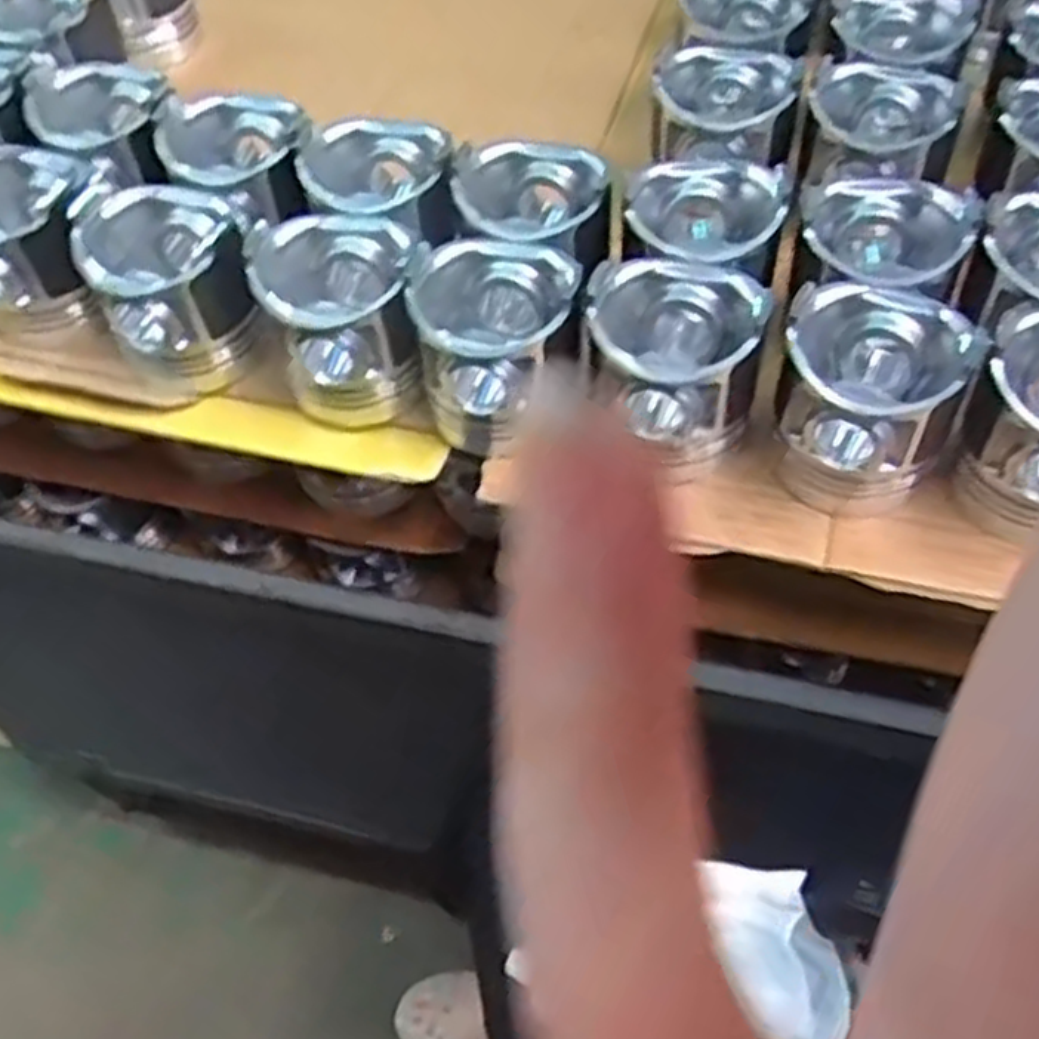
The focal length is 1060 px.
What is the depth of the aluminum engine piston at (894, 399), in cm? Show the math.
Opposite edges: (867, 285), (867, 515)
Real span ≈ 11.1 cm
Apparent span = 515 − 285 = 230 px
Depth = focal length × real span / apparent span = 1060 × 11.1 / 230 = 51.2 cm
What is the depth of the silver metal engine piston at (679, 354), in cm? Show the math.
Opposite edges: (681, 261), (681, 477)
Real span ≈ 10.7 cm
Apparent span = 477 − 261 = 216 px
Depth = focal length × real span / apparent span = 1060 × 10.7 / 216 = 52.5 cm
